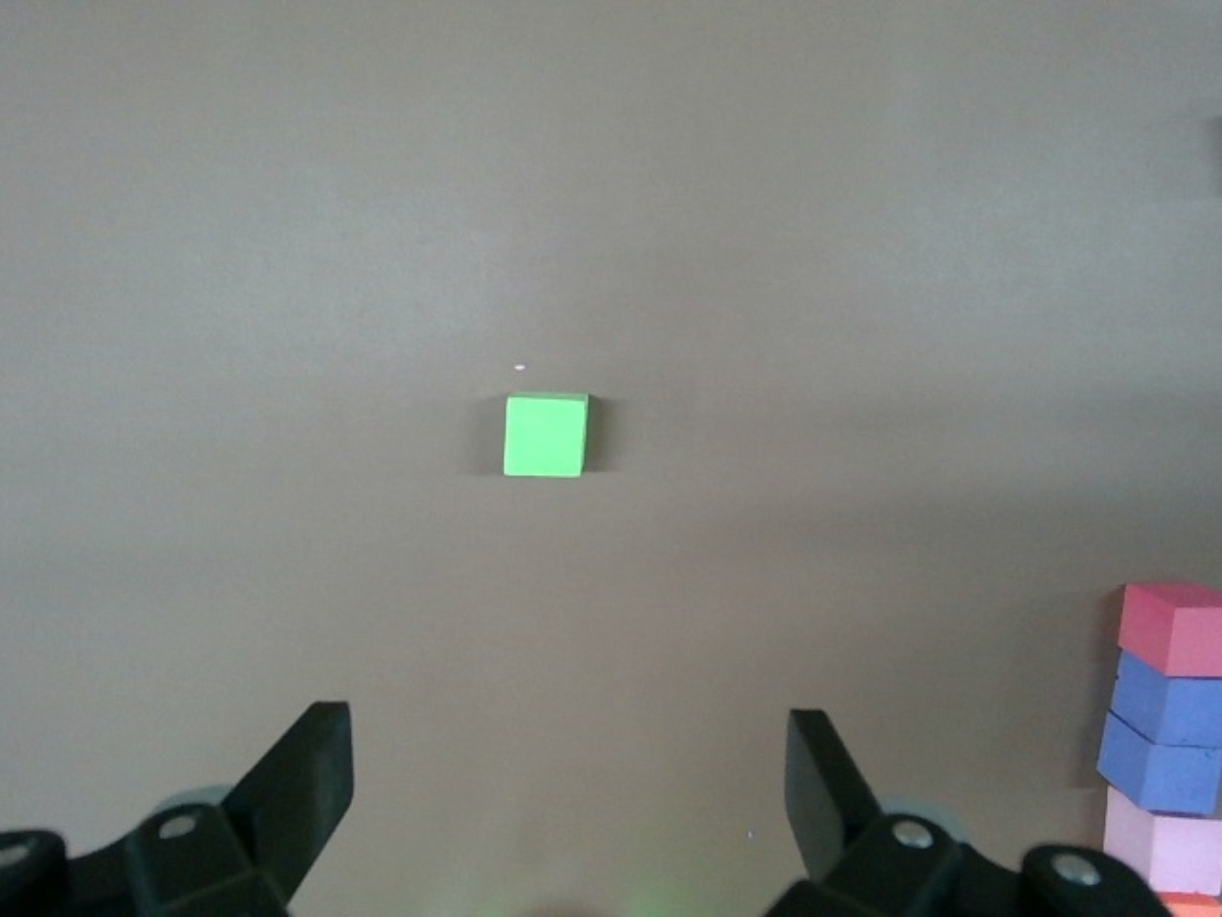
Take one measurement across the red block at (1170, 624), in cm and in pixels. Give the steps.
Physical span: about 7.8 cm
Endpoints: (1170, 583), (1170, 675)
Apparent span = 675 - 583 = 92 px
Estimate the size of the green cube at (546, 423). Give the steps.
Physical span: about 6.3 cm
Endpoints: (546, 394), (546, 476)
Apparent span = 476 - 394 = 82 px
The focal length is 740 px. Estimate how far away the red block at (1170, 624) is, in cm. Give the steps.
Distance from the camera = focal length * physical span / apparent span = 740 * 7.8 / 92 = 62.7 cm
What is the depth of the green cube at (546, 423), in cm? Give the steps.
Distance from the camera = focal length * physical span / apparent span = 740 * 6.3 / 82 = 56.9 cm
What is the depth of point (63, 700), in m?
0.673
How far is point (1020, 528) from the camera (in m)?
0.637
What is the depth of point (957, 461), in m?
0.627
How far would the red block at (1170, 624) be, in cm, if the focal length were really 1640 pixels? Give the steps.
Distance from the camera = focal length * physical span / apparent span = 1640 * 7.8 / 92 = 139.0 cm
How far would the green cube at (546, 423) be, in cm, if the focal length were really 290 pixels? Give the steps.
Distance from the camera = focal length * physical span / apparent span = 290 * 6.3 / 82 = 22.3 cm
